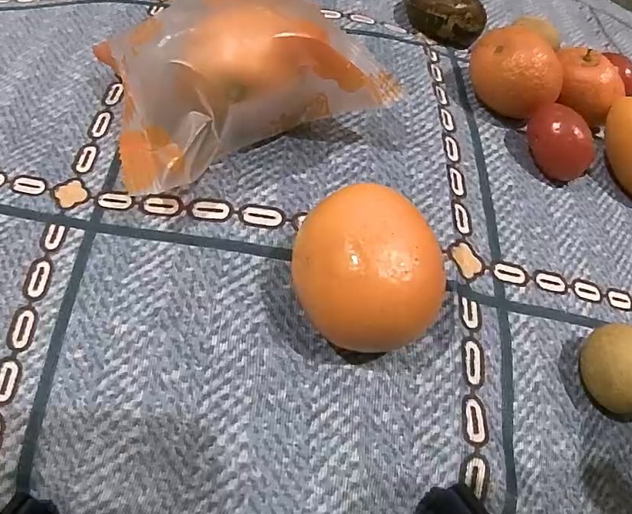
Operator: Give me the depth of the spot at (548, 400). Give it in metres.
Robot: 0.121 metres
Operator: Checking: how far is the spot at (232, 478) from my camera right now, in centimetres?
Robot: 10.0 centimetres
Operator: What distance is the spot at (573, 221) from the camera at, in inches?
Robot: 6.3 inches
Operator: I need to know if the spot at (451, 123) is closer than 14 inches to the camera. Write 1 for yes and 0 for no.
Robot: 1
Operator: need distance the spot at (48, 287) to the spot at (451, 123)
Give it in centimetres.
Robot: 15.4 centimetres
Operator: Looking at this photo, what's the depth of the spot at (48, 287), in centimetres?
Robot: 12.1 centimetres
